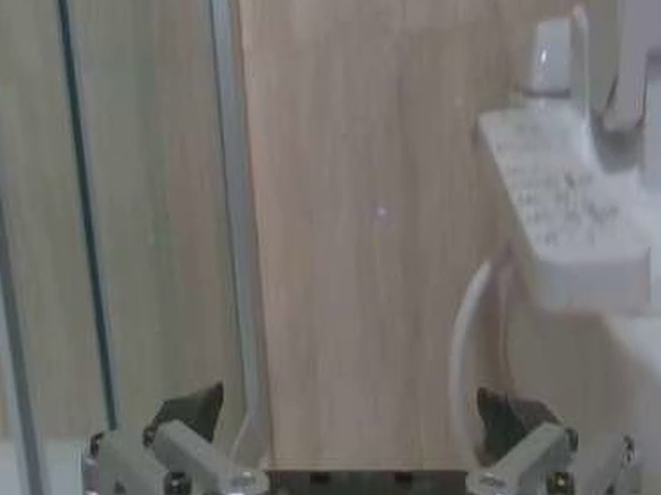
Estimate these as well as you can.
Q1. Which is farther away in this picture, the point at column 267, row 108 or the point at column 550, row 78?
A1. point at column 267, row 108

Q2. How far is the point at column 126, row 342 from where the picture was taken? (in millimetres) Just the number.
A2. 552

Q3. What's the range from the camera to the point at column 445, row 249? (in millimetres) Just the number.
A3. 753

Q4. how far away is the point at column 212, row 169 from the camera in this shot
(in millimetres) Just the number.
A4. 733

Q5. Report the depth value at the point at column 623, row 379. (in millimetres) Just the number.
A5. 407

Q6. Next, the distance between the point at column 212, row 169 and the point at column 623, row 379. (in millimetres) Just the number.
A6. 508

